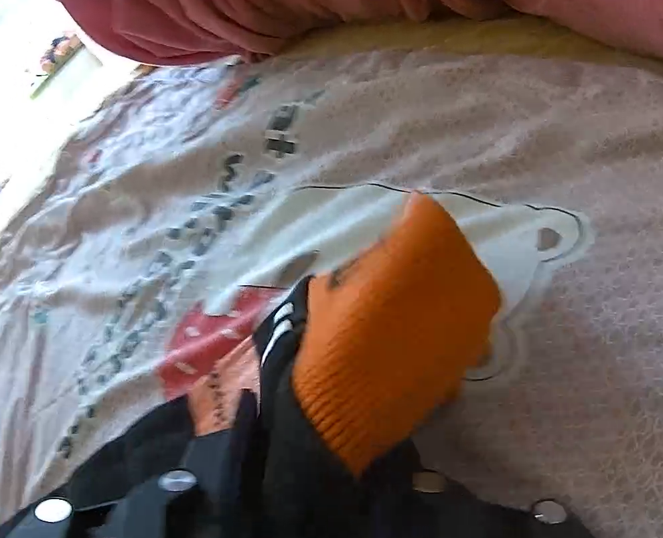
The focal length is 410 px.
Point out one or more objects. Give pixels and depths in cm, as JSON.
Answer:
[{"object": "ribbed orange knit cuff", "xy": [392, 330], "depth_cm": 8.2}]

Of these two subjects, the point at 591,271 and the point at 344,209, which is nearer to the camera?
the point at 591,271

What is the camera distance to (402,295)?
3.25 inches

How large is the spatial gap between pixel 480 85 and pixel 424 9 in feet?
0.358

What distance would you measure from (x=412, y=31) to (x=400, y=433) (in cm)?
25.8

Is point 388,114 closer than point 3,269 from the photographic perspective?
Yes

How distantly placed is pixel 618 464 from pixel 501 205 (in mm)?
92

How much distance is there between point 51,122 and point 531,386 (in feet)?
9.234

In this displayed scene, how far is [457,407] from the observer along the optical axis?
107mm

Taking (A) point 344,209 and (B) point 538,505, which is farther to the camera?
(A) point 344,209

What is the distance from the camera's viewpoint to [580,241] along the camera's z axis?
0.112 m

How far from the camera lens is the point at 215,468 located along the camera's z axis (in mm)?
75

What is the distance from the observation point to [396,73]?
0.203m

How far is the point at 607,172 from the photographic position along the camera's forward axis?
0.391 ft

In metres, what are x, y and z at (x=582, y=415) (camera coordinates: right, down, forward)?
(0.065, 0.036, 0.086)

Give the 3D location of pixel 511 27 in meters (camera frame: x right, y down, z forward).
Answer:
(0.107, -0.144, 0.195)

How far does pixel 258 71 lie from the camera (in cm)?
32.8

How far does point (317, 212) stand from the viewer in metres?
0.180
